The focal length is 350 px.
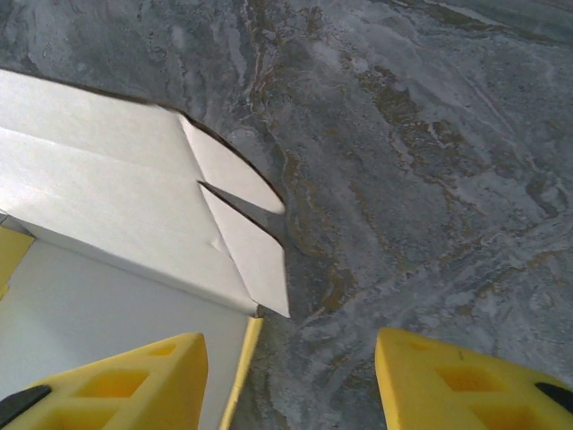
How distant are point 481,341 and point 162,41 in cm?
37.7

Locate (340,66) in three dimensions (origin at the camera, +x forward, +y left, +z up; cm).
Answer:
(29.0, -4.4, 12.4)

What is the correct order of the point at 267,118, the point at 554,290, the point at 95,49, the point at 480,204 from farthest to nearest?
the point at 95,49 > the point at 267,118 > the point at 480,204 > the point at 554,290

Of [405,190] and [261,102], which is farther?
[261,102]

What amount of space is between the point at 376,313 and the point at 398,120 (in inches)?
5.62

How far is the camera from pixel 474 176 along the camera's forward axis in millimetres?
237

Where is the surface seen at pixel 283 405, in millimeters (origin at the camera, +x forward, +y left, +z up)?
(220, 3, -120)

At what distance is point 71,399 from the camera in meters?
0.060

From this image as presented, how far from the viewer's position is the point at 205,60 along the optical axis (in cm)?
32.9

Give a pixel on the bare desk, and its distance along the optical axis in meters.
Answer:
(430, 180), 0.243 meters

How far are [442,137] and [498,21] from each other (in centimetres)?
11.0

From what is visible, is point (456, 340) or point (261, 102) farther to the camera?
point (261, 102)

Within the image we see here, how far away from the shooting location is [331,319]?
0.753 ft

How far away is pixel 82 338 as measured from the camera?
246mm

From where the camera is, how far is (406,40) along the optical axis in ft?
0.931

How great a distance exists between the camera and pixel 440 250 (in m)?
0.227

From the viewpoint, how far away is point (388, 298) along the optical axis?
225mm

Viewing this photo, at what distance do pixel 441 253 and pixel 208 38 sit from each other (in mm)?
288
